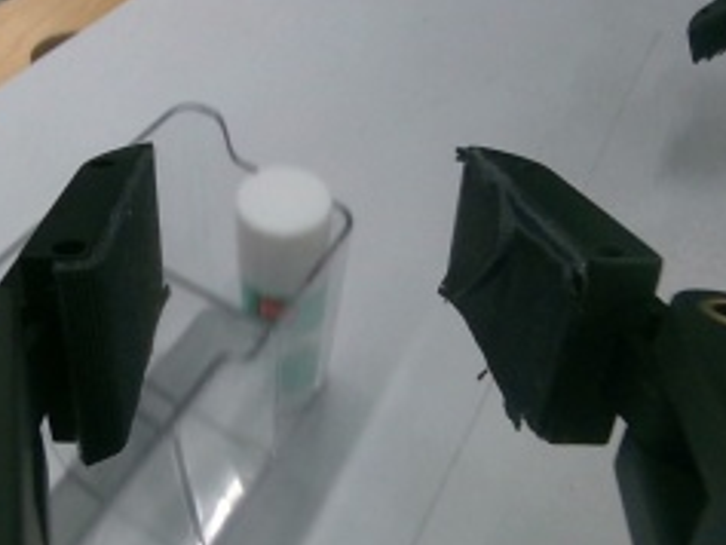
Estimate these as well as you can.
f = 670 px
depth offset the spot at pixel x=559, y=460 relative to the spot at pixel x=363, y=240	-0.057 m
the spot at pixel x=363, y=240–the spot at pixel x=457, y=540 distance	0.134 m
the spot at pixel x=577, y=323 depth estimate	0.088 m
